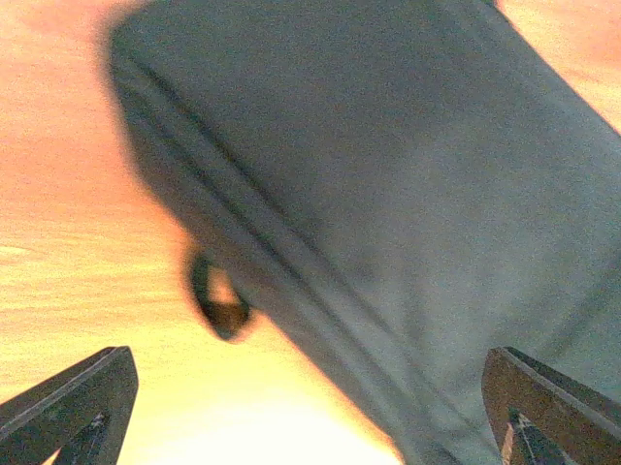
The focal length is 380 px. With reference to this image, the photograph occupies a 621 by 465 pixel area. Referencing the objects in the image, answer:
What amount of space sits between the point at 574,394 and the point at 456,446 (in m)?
0.229

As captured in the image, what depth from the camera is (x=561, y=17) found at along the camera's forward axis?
1.378 ft

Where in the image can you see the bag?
(388, 174)

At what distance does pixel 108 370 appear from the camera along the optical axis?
0.276 feet

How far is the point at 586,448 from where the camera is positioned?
61mm

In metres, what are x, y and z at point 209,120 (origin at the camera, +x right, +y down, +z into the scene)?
(-0.065, -0.076, 0.252)

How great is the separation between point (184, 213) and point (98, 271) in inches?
2.64

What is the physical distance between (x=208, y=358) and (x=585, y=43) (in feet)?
1.675

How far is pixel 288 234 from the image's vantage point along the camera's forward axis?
0.838 ft

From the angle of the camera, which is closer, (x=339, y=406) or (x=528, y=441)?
(x=528, y=441)

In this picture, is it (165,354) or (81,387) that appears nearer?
(81,387)

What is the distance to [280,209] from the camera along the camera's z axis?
0.257m

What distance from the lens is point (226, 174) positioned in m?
0.254

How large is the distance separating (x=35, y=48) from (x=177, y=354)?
24.1 centimetres

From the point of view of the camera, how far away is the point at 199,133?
253mm

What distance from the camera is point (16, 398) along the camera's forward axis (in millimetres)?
66

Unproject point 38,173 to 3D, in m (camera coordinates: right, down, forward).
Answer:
(-0.181, -0.041, 0.253)
